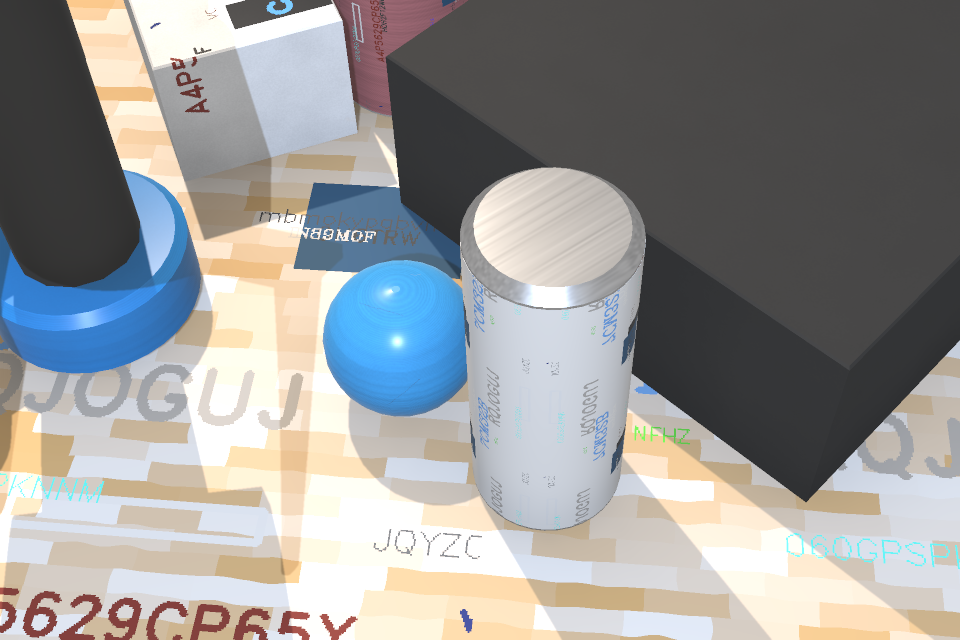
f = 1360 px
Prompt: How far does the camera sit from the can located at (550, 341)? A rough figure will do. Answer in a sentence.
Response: Its depth is about 385 mm.

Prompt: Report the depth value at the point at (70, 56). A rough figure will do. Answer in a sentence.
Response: It's roughly 441 mm from the lens.

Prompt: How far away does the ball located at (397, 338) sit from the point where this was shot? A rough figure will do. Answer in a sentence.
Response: The ball located at (397, 338) sits about 466 mm away.

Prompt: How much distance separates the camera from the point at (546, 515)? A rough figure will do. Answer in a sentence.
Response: It's 464 mm away.

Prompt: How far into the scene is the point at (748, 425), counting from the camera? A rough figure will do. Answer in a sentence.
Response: That's 478 mm.

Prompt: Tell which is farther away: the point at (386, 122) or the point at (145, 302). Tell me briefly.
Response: Probably the point at (386, 122).

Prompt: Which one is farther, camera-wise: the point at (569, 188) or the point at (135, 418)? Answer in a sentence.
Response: The point at (135, 418) is further.

